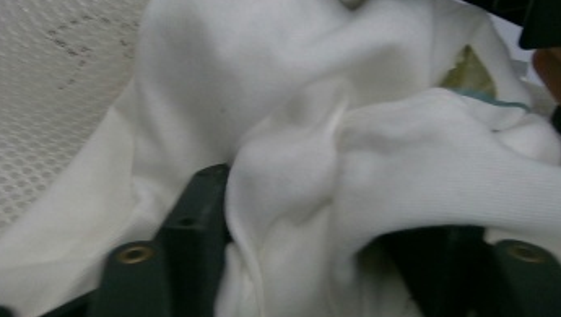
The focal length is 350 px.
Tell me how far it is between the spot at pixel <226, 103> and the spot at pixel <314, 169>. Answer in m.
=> Approximately 0.032 m.
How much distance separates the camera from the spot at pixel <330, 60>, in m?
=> Approximately 0.095 m.
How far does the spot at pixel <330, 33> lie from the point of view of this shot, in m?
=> Approximately 0.099 m.
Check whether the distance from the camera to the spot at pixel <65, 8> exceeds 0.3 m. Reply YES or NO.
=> NO.
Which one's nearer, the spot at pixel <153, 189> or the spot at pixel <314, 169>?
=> The spot at pixel <314, 169>.
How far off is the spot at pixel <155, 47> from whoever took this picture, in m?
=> Approximately 0.106 m.
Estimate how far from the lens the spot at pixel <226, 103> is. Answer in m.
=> Approximately 0.097 m.
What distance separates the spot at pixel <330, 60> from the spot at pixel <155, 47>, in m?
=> Approximately 0.053 m.
